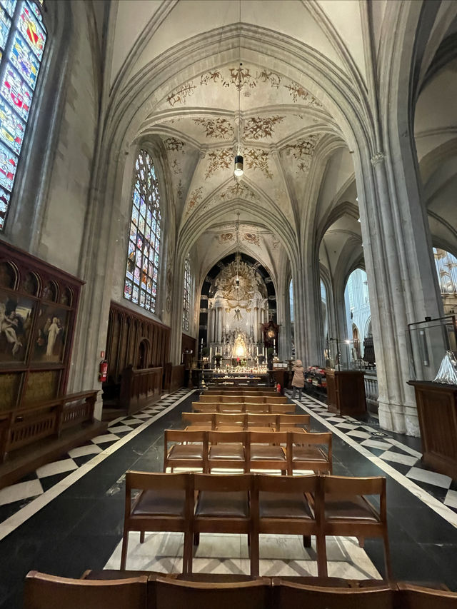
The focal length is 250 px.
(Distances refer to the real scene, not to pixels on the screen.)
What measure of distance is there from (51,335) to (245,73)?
380 inches

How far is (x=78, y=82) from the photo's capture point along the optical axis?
5.56m

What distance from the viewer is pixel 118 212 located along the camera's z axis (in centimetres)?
643

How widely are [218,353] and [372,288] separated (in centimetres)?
1628

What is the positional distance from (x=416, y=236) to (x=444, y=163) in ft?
28.5

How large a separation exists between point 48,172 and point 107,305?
286cm

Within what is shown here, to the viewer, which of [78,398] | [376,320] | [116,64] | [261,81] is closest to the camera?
[78,398]

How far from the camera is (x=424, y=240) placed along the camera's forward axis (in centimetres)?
517

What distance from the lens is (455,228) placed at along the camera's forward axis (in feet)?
42.3

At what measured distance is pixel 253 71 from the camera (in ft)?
26.6

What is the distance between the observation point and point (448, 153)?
8.98m

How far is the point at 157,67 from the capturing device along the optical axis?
704 cm

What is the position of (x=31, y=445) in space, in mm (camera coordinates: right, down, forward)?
(-2767, 1971, 3496)

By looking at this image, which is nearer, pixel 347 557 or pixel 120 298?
pixel 347 557

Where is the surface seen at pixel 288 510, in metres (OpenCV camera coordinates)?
(0.38, 1.31, 1.58)

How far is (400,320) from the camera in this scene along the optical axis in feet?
16.8

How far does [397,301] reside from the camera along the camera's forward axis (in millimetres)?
5191

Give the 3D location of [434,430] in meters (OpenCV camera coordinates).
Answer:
(2.69, 1.64, 3.25)

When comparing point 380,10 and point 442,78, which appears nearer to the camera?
point 380,10

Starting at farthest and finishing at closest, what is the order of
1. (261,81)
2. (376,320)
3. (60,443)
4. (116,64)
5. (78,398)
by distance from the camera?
(261,81) > (116,64) > (376,320) > (78,398) > (60,443)

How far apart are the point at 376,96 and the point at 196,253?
1567 cm

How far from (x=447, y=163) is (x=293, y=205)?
643 cm

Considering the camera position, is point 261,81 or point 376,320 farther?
point 261,81
